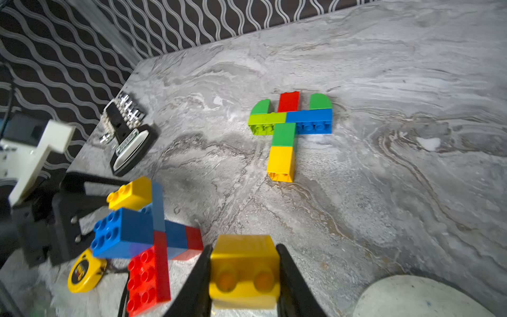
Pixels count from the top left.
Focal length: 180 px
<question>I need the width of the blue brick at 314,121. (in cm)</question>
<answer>roughly 3.6cm</answer>
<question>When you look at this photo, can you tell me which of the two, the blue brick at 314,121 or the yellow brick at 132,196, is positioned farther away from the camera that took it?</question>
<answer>the blue brick</answer>
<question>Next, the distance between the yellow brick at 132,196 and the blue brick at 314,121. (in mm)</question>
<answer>roughly 247mm</answer>
